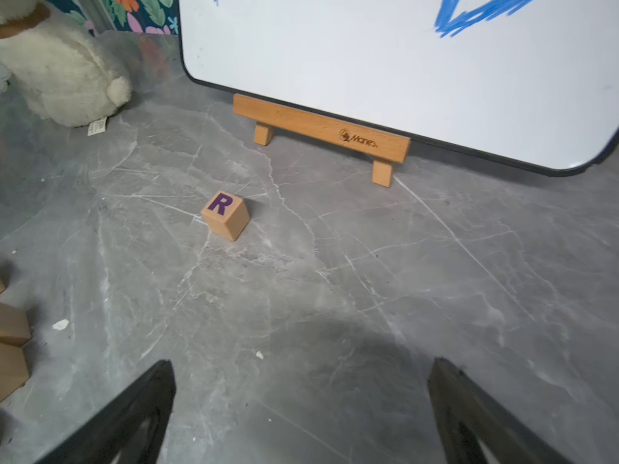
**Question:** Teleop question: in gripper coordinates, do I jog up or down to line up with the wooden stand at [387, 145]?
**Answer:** up

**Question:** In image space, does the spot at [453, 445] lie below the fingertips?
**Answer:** yes

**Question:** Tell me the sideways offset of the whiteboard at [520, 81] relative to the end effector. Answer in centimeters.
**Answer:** 16 cm right

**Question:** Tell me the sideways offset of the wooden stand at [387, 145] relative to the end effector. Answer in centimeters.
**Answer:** 8 cm right

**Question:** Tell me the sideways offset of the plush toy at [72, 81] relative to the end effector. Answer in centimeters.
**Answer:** 29 cm left

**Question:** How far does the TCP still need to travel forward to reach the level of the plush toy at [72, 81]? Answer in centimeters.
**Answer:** 32 cm

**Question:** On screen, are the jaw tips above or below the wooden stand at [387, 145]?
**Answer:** below

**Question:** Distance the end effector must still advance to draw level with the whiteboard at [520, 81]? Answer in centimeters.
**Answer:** 15 cm

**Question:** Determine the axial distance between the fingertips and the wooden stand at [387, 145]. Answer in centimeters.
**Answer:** 17 cm

